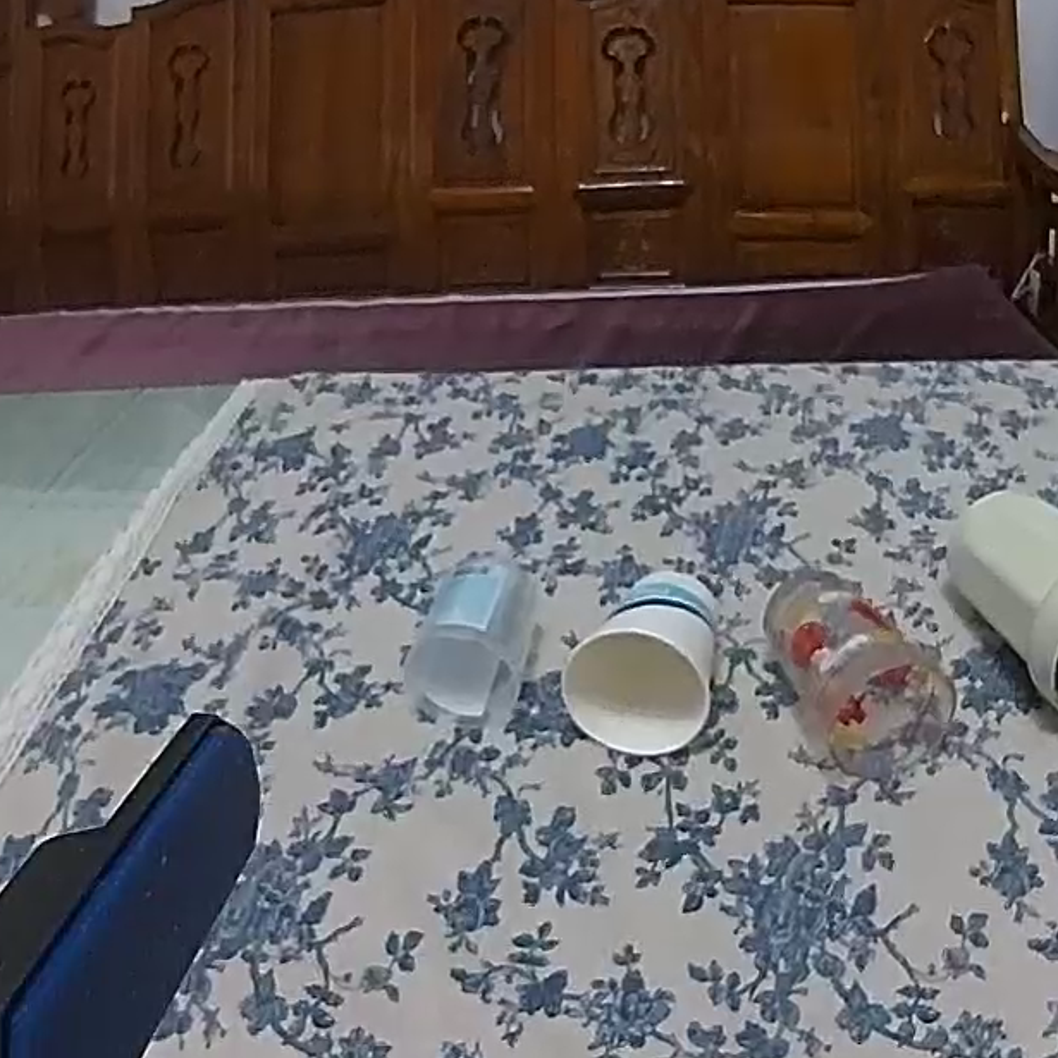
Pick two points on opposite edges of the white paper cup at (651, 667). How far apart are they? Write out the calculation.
Physical span ≈ 6.7 cm
Endpoints: (605, 623), (706, 718)
Span in the image = √((706 − 605)² + (718 − 623)²) = 139 px
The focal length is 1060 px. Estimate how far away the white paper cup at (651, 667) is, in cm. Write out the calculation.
Depth = focal length × physical span / span in the image = 1060 × 6.7 / 139 = 51.1 cm
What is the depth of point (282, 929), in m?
0.389
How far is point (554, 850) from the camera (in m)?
0.439
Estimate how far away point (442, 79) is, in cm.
152.3
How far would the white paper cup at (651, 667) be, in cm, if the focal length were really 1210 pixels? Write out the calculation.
Depth = focal length × physical span / span in the image = 1210 × 6.7 / 139 = 58.3 cm
